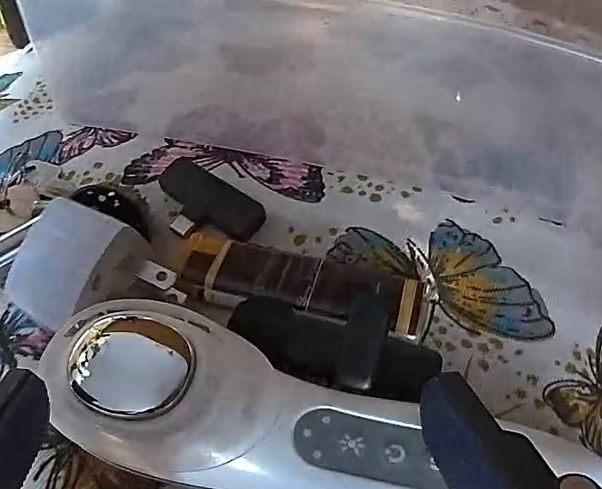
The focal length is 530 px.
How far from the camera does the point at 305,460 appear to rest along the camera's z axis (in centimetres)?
11.1

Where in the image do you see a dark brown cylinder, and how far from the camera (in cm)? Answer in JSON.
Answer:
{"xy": [296, 274], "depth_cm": 15.9}

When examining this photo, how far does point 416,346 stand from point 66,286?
3.81 inches

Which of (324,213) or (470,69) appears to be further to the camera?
(324,213)

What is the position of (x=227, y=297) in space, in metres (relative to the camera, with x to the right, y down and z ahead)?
(-0.021, 0.015, 0.154)

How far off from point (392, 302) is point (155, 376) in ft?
0.233

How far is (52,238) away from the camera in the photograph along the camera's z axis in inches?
5.51

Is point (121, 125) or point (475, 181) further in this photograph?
point (121, 125)

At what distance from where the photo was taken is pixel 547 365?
0.147 meters

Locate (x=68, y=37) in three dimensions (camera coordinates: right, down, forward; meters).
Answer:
(-0.092, -0.085, 0.188)

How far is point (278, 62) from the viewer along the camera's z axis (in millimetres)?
174

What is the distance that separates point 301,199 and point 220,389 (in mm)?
97

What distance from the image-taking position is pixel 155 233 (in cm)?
18.2

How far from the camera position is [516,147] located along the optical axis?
0.170m

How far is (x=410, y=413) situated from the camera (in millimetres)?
119

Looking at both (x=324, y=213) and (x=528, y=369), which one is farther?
(x=324, y=213)

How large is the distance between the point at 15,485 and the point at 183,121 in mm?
162

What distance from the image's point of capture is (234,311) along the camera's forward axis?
149 mm
